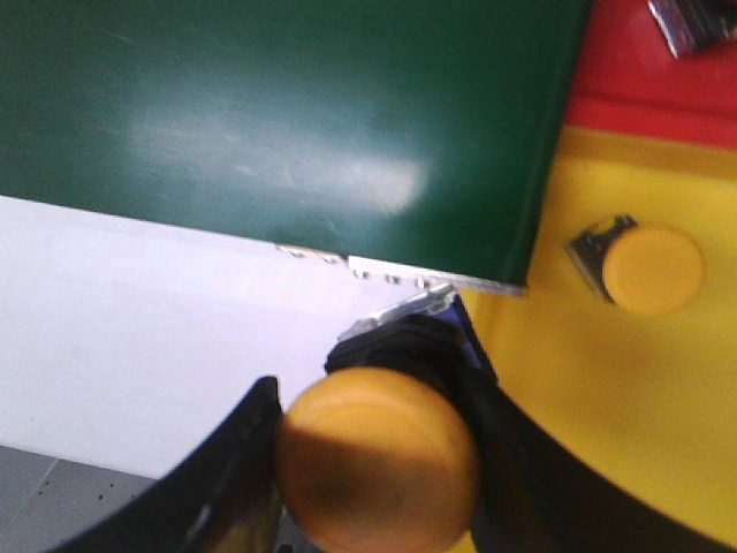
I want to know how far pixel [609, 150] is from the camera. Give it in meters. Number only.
0.283
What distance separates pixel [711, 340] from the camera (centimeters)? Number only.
29.7
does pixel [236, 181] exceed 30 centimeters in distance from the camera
No
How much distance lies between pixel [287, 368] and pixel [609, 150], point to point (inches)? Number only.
8.2
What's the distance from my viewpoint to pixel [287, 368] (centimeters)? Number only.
33.1
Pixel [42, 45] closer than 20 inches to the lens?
Yes
